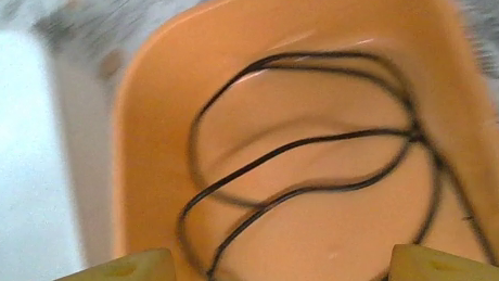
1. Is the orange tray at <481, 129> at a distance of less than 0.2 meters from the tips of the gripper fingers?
Yep
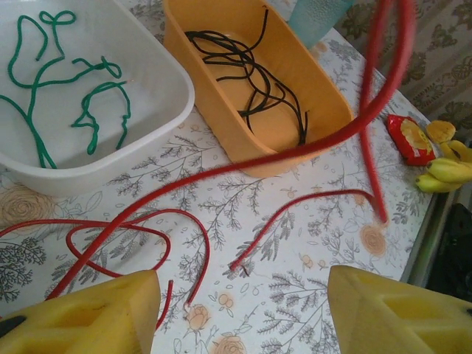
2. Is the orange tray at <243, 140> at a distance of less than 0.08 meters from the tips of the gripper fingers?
Nope
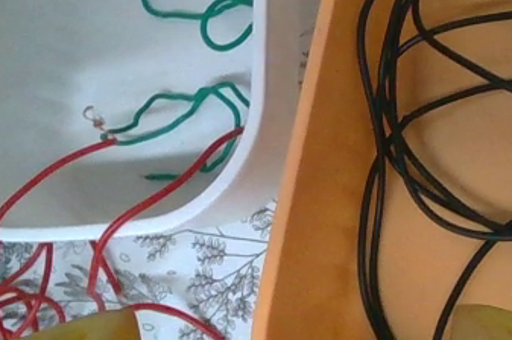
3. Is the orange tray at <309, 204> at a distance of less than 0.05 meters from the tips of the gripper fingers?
Nope
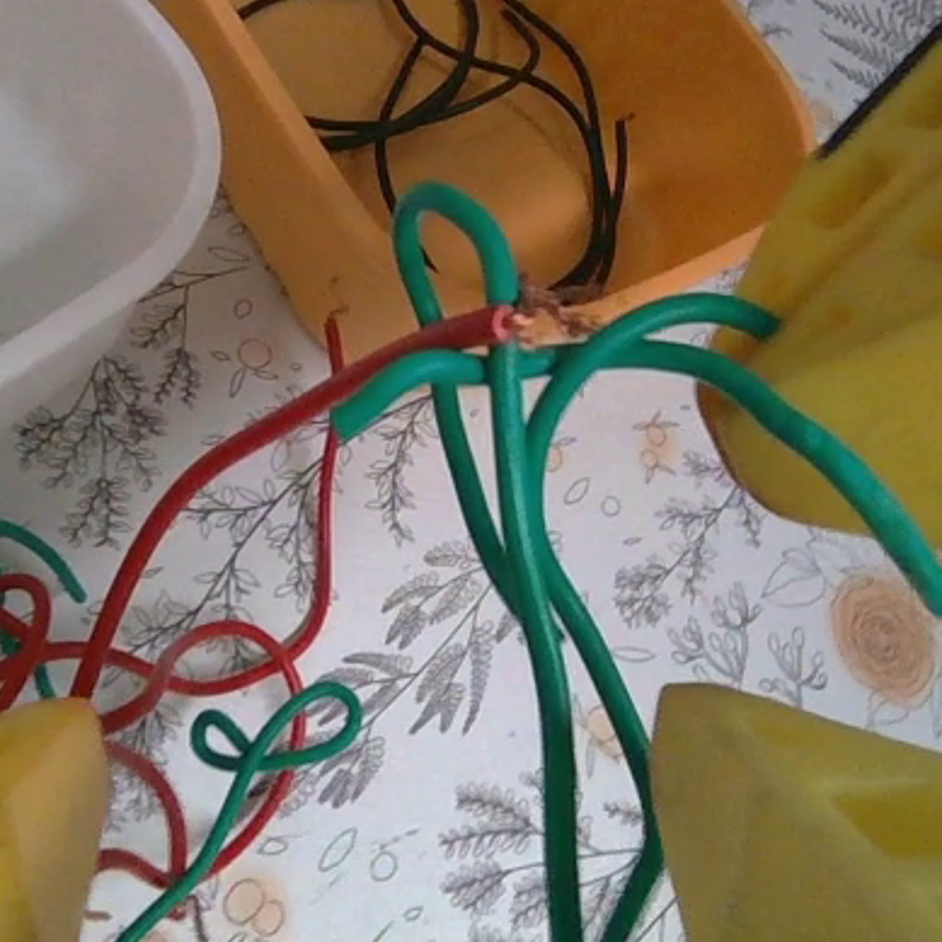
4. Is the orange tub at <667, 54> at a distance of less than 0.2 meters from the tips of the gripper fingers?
Nope
